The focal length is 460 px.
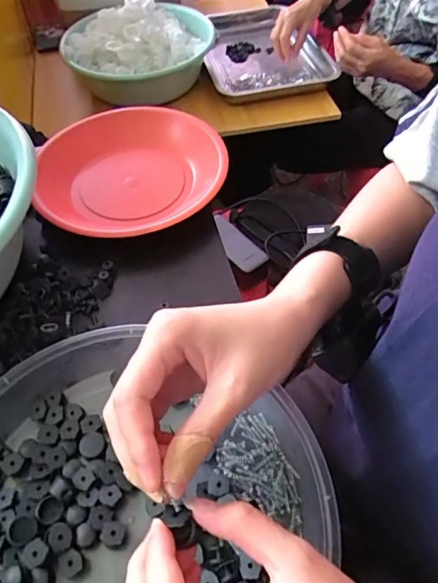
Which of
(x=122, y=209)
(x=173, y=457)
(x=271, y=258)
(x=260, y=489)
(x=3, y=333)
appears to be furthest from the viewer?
(x=271, y=258)

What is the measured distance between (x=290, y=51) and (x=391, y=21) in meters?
0.269

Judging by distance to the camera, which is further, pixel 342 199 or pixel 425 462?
pixel 342 199

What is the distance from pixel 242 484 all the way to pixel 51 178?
0.352m

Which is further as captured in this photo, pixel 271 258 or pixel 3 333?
pixel 271 258

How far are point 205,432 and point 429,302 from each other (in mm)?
123

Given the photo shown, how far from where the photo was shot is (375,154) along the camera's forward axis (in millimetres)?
1200

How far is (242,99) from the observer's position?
93.2 centimetres

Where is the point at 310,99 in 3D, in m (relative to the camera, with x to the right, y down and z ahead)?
(0.187, -0.395, 0.941)

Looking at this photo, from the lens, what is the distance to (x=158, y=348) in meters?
0.227

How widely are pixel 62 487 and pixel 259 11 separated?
1266 mm

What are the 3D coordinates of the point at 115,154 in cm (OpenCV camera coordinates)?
(-11.5, -15.2, 50.9)

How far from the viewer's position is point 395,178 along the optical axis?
383mm

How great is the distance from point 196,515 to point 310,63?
1.134m

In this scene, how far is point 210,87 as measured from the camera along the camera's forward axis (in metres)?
0.989

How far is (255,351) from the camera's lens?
0.778 feet

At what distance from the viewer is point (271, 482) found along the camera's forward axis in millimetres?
294

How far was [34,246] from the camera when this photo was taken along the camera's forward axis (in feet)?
1.406

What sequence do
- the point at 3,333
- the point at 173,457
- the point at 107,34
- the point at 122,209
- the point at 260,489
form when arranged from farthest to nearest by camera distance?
the point at 107,34
the point at 122,209
the point at 3,333
the point at 260,489
the point at 173,457

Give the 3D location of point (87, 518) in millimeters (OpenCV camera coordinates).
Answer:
(-79, 135, 283)

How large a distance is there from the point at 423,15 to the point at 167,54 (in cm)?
52.9

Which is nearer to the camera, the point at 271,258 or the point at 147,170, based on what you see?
the point at 147,170

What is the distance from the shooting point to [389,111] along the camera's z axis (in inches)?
42.68
